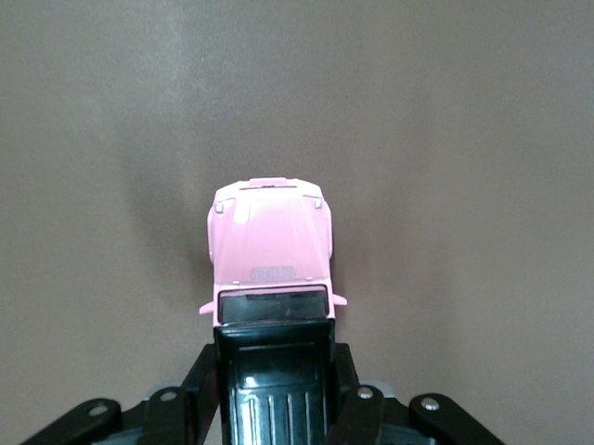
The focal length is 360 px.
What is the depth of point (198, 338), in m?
0.17
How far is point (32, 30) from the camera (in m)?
0.15
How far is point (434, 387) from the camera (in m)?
0.19
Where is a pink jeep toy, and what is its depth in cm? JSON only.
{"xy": [269, 222], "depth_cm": 14.1}
